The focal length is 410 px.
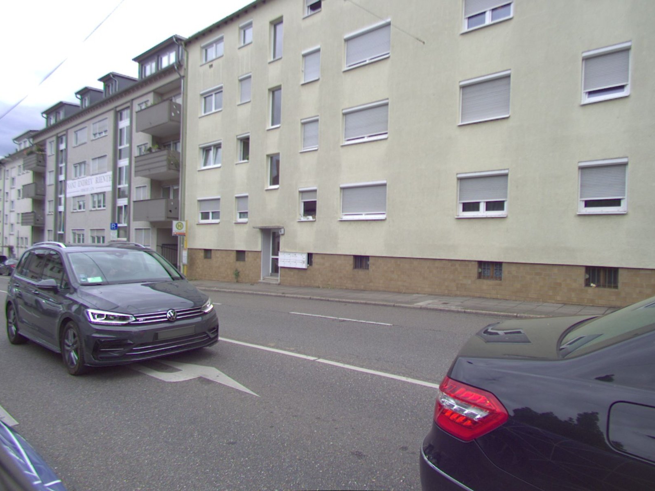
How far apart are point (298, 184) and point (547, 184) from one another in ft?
32.6

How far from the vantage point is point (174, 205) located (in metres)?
24.0

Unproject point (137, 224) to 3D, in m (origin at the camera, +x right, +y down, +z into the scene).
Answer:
(-12.74, -1.37, 27.95)

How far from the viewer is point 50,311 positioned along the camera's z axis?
5.51 metres

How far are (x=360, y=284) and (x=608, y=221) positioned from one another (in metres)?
8.23

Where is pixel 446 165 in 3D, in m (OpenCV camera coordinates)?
(3.91, -2.55, 13.23)

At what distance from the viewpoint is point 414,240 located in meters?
14.0

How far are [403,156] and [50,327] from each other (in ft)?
37.9

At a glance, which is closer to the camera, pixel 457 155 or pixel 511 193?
pixel 511 193

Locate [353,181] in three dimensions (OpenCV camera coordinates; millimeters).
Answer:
(1023, -2421, 15790)

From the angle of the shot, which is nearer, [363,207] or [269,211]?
[363,207]

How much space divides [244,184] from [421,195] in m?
9.79

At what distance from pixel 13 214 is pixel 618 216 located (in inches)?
2312

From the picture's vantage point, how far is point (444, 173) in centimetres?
1327

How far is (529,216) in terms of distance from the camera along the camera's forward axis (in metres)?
11.5

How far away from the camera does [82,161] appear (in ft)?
114

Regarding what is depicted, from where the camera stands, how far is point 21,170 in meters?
47.3

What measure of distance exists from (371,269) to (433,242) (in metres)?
5.59

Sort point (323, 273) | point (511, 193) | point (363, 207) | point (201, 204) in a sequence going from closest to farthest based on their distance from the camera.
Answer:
point (511, 193) < point (363, 207) < point (323, 273) < point (201, 204)

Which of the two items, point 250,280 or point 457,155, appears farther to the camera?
point 250,280

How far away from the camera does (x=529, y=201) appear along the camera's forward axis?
37.8 feet

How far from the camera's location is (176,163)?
23.9m

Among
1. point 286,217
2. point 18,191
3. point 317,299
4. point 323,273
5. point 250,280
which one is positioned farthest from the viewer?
point 18,191
